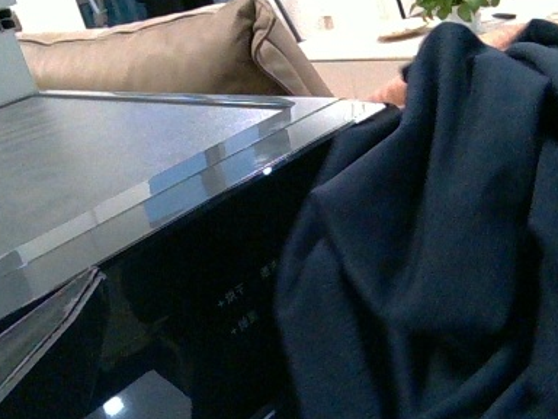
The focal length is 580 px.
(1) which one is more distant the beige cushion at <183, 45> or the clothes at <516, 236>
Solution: The beige cushion lies farther out.
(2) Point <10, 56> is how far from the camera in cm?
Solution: It's roughly 68.0 cm from the lens.
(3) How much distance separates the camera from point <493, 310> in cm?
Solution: Its depth is about 17.9 cm.
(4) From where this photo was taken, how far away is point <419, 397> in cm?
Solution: Close to 20.1 cm.
